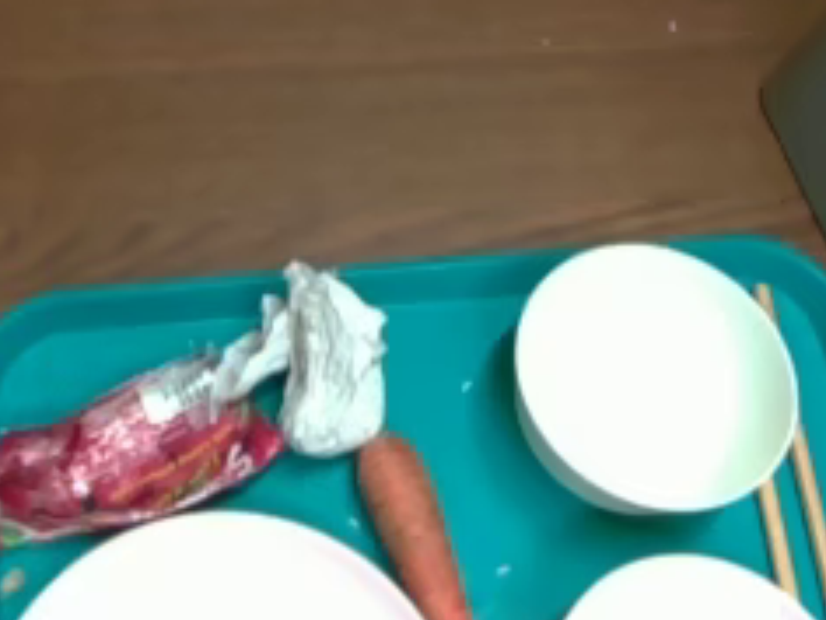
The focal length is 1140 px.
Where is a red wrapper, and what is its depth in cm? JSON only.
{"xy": [92, 474], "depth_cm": 46.2}
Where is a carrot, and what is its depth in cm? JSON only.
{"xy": [390, 467], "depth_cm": 46.9}
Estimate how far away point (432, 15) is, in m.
0.618
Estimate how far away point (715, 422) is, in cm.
48.9
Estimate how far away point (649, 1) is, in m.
0.635
